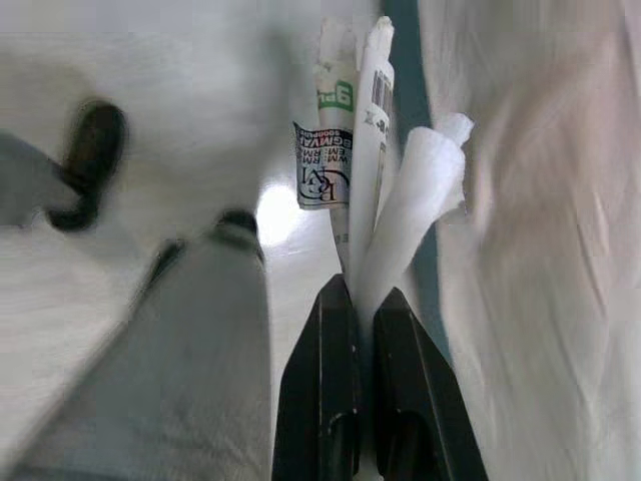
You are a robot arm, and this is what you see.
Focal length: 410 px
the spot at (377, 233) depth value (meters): 0.09
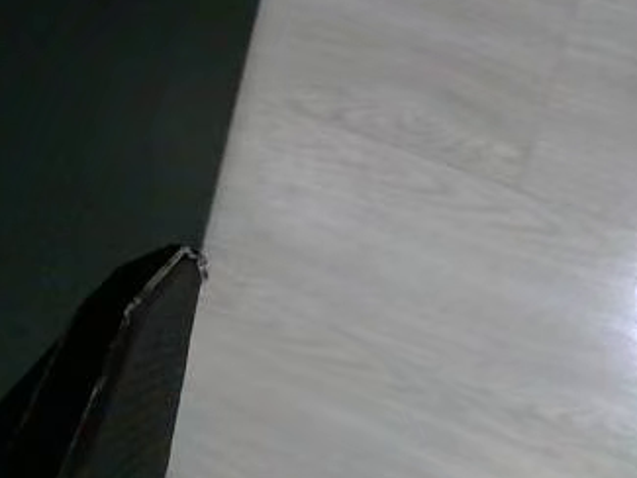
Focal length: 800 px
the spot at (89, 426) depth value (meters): 0.08
